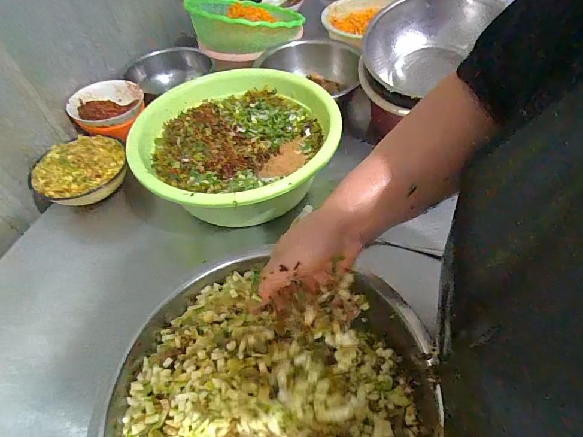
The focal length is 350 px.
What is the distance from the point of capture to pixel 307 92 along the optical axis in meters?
0.647

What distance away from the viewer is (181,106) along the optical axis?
691mm

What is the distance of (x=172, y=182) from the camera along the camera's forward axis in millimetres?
561

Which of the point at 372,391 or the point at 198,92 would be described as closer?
the point at 372,391

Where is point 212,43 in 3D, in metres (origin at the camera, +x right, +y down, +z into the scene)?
(-0.198, -0.435, 0.867)

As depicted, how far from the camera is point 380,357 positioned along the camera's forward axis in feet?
1.350

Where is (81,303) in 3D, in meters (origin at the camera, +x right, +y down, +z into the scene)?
(-0.336, 0.135, 0.555)

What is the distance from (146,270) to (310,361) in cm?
37.5

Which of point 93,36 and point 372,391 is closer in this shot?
point 372,391

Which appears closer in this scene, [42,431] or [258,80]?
[42,431]

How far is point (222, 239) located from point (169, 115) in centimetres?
27.8

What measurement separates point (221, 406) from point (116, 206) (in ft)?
1.563

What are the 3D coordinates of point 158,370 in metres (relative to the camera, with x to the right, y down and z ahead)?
(-0.145, 0.166, 0.381)

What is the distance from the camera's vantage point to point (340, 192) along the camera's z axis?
301mm

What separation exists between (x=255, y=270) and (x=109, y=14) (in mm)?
814

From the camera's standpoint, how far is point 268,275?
293 millimetres

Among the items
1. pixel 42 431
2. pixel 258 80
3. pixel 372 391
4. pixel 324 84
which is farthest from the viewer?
pixel 324 84

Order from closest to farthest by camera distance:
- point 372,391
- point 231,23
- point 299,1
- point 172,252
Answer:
point 372,391
point 172,252
point 231,23
point 299,1

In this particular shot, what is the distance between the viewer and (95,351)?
19.64 inches

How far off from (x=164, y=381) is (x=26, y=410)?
23.7 cm

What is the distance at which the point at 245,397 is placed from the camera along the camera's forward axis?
1.081ft

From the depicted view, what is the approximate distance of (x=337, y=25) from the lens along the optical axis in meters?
0.943

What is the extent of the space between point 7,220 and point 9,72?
268 millimetres
